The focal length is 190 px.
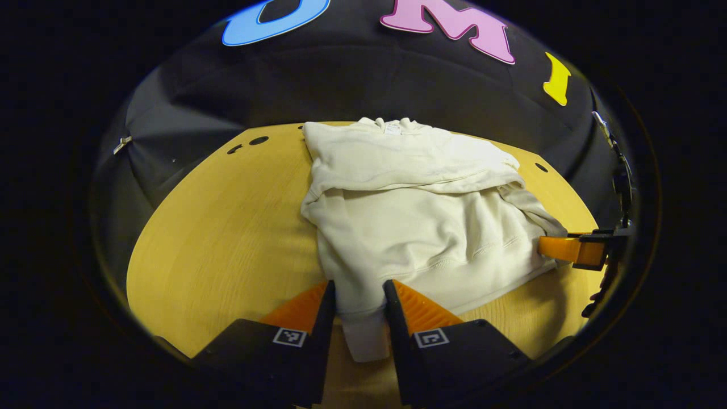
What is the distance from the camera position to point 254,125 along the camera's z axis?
474 millimetres

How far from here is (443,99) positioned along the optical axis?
358mm

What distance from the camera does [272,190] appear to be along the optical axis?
0.244 m

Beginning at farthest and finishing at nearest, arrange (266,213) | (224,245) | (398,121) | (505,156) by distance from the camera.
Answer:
(398,121) > (505,156) > (266,213) > (224,245)

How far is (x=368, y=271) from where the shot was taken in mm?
134

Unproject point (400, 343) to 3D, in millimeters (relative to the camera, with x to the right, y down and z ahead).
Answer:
(18, 75, 64)

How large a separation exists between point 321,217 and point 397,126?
1.188 feet

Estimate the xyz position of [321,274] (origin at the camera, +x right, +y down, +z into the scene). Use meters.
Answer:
(-0.037, 0.068, 0.152)

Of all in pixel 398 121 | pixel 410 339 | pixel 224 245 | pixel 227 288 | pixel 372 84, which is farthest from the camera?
pixel 398 121

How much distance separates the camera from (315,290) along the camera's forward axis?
118mm

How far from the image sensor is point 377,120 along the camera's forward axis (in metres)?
0.416

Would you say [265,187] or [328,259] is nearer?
[328,259]

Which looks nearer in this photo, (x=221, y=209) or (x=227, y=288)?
(x=227, y=288)

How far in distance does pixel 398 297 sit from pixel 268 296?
0.115 meters

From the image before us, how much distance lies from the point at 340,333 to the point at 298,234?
0.121 m

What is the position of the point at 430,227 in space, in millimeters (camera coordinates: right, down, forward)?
(71, 22, 178)

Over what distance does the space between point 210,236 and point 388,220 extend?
0.754ft

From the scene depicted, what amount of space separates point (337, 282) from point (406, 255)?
0.214 feet

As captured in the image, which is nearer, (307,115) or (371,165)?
(371,165)

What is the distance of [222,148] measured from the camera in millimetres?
389

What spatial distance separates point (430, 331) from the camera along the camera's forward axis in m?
0.061

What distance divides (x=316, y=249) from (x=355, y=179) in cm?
9.9

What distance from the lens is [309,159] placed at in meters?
0.308
